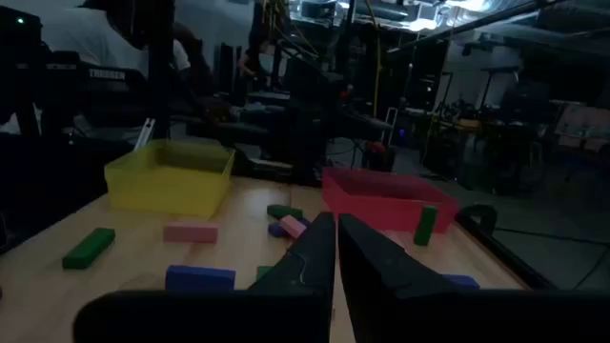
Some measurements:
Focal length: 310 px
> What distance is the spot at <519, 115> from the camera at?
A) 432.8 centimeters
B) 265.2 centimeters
A
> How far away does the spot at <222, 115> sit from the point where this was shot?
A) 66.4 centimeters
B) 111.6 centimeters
B
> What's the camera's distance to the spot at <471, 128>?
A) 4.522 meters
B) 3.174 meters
A
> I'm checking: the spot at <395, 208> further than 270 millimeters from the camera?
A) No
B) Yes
B
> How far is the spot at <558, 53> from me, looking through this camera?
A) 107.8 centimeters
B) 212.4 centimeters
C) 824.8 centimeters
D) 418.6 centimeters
D
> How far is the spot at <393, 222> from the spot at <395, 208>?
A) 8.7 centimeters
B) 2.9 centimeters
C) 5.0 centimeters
B
